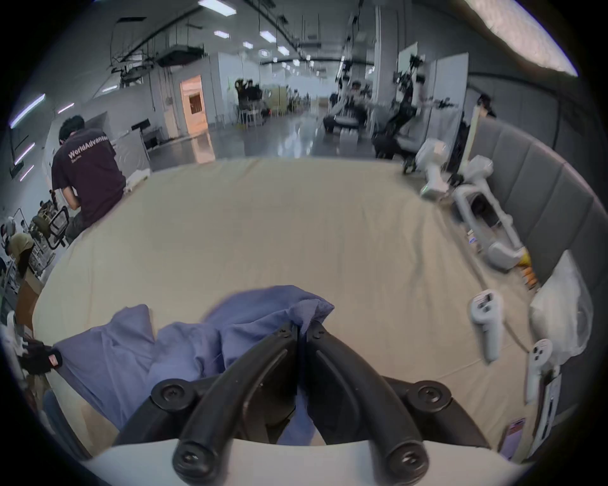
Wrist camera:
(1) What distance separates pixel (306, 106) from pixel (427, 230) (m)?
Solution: 6.253m
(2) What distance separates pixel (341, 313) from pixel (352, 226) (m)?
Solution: 0.199m
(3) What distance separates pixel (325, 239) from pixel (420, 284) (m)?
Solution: 0.200m
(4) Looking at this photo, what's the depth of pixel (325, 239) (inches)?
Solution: 13.8in
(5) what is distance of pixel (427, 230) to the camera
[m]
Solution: 0.370m
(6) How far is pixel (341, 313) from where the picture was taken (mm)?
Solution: 244mm
